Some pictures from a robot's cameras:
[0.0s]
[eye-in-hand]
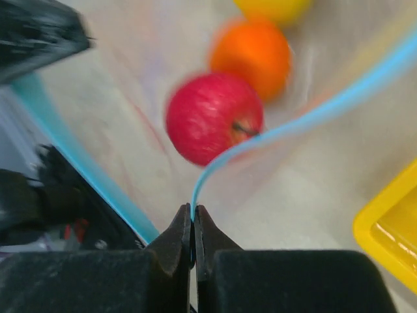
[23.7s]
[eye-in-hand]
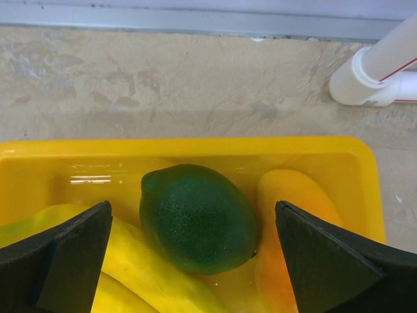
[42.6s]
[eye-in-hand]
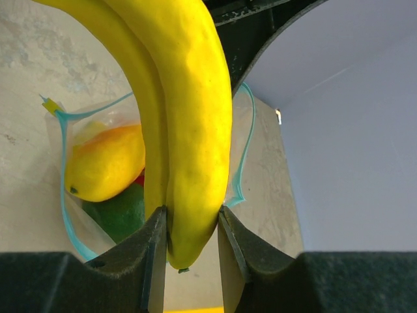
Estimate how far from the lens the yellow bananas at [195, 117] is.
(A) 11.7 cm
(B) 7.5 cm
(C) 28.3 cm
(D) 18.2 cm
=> A
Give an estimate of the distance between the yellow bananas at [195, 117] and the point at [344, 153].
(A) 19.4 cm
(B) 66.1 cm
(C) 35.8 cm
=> B
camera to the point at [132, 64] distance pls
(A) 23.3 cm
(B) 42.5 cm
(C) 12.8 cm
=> C
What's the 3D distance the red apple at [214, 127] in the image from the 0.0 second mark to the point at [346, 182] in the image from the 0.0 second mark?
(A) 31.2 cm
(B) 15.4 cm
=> B
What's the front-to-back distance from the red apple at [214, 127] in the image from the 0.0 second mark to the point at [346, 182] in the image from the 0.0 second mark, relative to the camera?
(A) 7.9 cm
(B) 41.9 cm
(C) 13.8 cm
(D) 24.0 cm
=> A
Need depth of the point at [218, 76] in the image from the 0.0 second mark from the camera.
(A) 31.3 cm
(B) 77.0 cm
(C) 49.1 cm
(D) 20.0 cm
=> D
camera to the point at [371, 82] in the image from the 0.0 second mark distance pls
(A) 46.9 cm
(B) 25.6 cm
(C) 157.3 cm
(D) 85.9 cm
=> B
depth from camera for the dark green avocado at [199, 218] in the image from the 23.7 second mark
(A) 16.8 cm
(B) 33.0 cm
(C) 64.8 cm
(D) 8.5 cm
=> A
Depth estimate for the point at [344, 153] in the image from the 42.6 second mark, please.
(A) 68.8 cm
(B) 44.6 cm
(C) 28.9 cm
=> A
